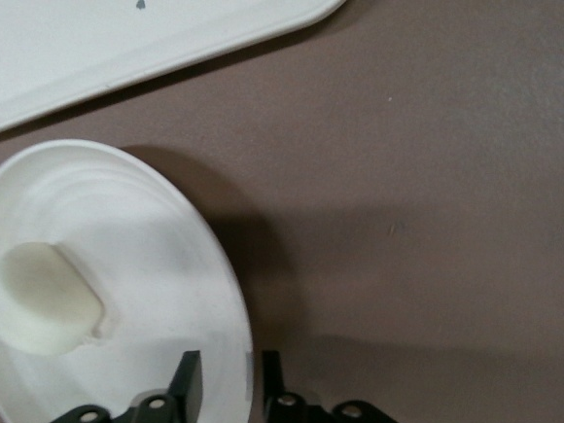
finger alignment to the plate seen at (81,196): Left by 8.6 centimetres, then up by 7.5 centimetres.
